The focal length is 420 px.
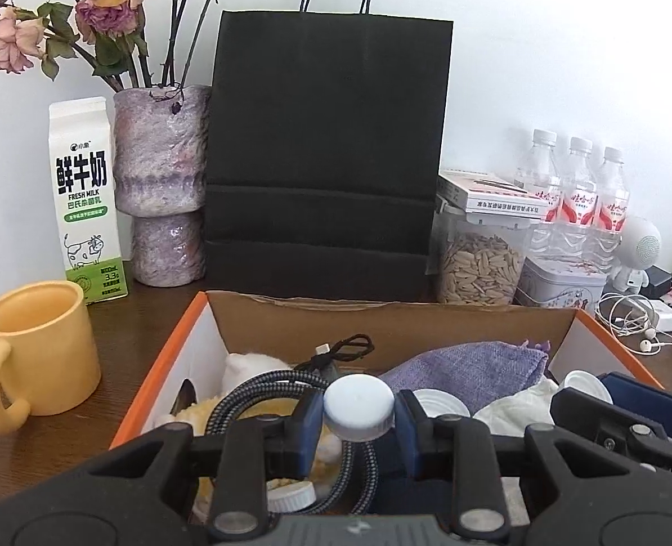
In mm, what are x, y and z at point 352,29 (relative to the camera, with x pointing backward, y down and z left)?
(-390, -257, -14)

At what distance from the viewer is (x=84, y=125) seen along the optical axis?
0.375m

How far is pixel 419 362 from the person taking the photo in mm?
311

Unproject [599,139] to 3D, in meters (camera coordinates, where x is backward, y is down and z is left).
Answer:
(-0.512, -0.205, -0.385)

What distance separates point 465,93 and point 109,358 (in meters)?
0.518

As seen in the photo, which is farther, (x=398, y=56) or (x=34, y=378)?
(x=398, y=56)

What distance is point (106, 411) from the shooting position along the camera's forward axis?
0.276m

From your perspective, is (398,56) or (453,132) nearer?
(398,56)

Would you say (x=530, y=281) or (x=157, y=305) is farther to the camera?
(x=530, y=281)

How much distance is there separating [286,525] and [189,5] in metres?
0.595

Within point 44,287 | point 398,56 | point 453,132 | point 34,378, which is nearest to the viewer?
point 34,378

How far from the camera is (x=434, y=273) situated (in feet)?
1.662

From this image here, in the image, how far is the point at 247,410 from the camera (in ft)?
0.632

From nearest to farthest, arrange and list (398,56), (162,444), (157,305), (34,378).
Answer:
(162,444), (34,378), (398,56), (157,305)

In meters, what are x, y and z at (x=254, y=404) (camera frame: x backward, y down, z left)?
(-0.195, 0.063, 0.040)

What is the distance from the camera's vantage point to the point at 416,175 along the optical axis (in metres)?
0.432

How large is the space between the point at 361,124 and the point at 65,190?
1.063 ft

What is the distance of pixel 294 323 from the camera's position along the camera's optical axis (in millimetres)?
329

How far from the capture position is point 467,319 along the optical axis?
33.1 cm

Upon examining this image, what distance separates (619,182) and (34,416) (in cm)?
73.0

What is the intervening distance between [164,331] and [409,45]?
38.2cm

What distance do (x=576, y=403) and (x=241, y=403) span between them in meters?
0.146

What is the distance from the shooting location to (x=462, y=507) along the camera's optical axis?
0.196 feet
